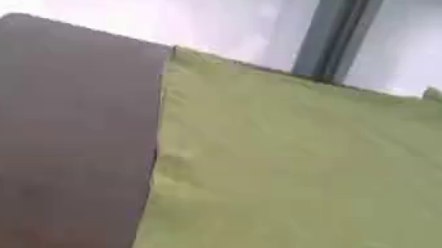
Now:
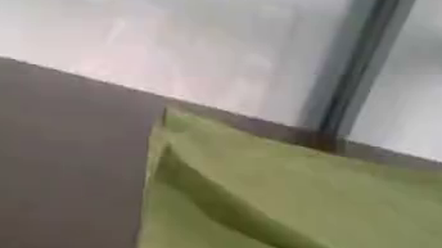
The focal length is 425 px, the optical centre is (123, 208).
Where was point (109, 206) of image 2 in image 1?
[130, 134]
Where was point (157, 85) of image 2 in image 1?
[167, 35]
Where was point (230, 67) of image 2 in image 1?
[236, 15]
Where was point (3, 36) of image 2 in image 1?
out of view
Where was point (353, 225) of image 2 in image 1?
[336, 146]
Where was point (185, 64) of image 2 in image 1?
[193, 14]
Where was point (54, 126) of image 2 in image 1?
[79, 73]
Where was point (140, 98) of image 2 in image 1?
[152, 47]
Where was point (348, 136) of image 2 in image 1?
[350, 78]
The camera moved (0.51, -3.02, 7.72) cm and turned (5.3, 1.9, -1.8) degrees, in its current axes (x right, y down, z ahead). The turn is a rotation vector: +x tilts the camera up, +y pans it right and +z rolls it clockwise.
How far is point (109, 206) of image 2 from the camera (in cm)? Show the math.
Same point in image 1: (130, 134)
Lens distortion: small
With the camera's turn undone = (130, 134) rotated by (-5.3, -1.9, 1.8) degrees = (118, 174)
Shift in y = 174 − 206 = -32 px
Pixels from centre = 174 − 208 = -34 px
Depth = (focal length × move down − pixels from centre × move ahead) ÷ shift = (425 × (-3.02) − (-34) × 7.72) ÷ (-32) = (-1283.5 − (-262.48)) ÷ (-32) = -1021.02 ÷ (-32) = 31.9 cm
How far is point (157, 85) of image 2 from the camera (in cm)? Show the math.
Same point in image 1: (167, 35)
Lens distortion: small
With the camera's turn undone = (167, 35) rotated by (-5.3, -1.9, 1.8) degrees = (156, 81)
Shift in y = 81 − 85 = -4 px, too small to triangulate
Depth by eye ≈ 73.1 cm
